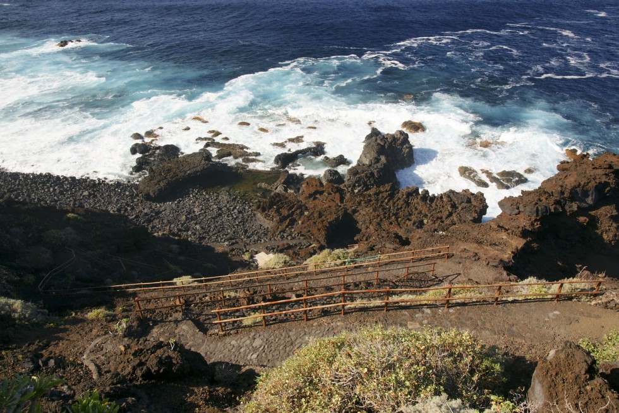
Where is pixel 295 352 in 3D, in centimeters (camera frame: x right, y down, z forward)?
(-29, 316, 852)

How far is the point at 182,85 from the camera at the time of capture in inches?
1604

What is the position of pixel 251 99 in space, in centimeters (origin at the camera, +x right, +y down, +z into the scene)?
(-555, -1024, 3769)

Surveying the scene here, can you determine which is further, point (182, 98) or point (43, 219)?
point (182, 98)

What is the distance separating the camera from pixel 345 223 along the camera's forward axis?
23.0m

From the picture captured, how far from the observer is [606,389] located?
22.0 ft

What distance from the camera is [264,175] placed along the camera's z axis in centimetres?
2825

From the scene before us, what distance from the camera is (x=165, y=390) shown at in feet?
28.3

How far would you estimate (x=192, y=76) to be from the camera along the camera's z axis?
42594 millimetres

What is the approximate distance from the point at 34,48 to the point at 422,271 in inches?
2341

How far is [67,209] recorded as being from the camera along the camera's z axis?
21047mm

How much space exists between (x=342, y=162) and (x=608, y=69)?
3355cm

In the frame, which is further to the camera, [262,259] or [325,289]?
[262,259]

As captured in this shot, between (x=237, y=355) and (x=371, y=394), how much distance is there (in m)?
5.20

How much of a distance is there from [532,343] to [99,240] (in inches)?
714

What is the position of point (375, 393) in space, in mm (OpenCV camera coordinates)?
(1139, 3215, 6777)

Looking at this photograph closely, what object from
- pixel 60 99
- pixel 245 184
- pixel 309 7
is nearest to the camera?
pixel 245 184

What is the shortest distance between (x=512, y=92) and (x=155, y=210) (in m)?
33.4

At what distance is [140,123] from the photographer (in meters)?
34.1

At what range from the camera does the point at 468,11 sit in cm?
6431

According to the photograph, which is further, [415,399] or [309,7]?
[309,7]

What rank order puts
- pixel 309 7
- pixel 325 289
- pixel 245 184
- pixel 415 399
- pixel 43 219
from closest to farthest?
pixel 415 399 < pixel 325 289 < pixel 43 219 < pixel 245 184 < pixel 309 7

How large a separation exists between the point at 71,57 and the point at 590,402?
5833 cm
